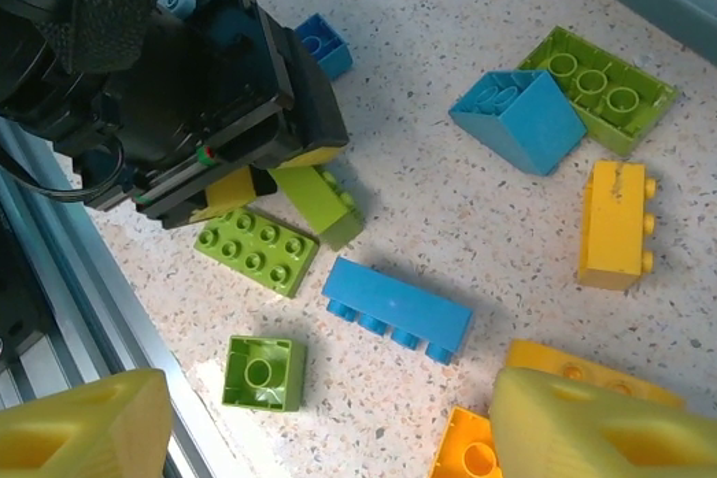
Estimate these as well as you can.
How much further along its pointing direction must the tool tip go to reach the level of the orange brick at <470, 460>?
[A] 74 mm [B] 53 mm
[A]
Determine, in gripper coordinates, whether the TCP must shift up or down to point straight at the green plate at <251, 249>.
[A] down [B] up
[A]
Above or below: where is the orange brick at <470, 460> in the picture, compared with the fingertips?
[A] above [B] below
[B]
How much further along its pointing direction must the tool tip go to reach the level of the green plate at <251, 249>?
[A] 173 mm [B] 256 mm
[A]
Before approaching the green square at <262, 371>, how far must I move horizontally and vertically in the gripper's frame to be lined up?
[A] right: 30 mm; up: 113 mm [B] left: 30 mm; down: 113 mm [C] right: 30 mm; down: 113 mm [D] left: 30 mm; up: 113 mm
[B]
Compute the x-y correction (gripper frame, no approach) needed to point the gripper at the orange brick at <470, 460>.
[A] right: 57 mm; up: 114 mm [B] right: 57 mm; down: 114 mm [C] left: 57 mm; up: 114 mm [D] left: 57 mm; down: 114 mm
[B]
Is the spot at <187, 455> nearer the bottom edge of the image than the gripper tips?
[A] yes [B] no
[A]
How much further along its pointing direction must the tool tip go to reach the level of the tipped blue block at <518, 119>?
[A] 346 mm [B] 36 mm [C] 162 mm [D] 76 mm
[C]
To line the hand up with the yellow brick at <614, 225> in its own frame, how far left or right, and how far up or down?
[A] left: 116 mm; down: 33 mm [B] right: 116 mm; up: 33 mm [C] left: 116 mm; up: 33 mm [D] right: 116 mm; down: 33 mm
[D]
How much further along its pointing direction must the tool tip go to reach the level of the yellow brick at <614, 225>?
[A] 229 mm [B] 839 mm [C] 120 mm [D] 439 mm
[C]
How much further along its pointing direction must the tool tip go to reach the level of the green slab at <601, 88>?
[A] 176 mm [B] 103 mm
[A]
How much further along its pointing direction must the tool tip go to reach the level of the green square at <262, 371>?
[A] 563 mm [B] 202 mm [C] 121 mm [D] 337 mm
[C]
